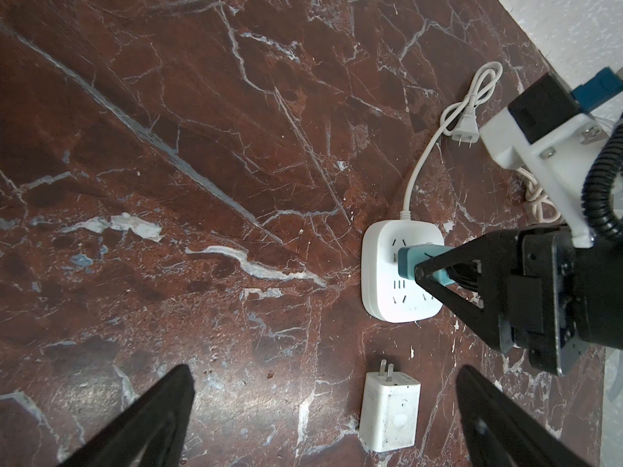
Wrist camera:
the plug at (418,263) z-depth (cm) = 22.2
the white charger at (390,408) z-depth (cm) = 24.8
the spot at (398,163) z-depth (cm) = 30.4
